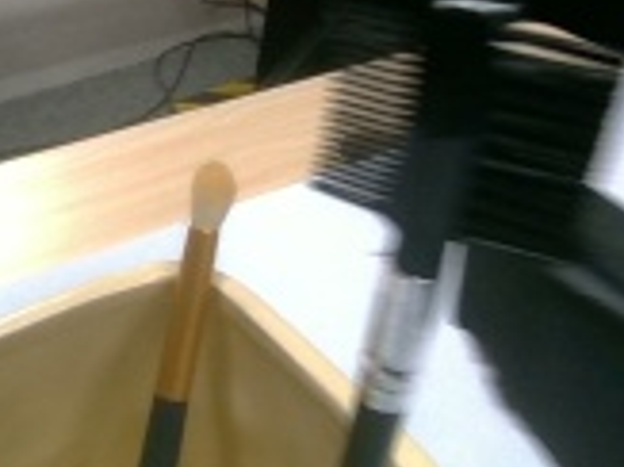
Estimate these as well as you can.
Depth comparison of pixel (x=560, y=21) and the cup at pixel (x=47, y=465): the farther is pixel (x=560, y=21).
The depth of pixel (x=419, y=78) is 90 millimetres.
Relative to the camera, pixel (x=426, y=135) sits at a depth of 91 millimetres.
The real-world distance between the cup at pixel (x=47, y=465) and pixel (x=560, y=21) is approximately 1267 millimetres.
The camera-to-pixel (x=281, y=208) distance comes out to 388 millimetres.
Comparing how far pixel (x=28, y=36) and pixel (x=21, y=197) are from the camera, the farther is pixel (x=28, y=36).
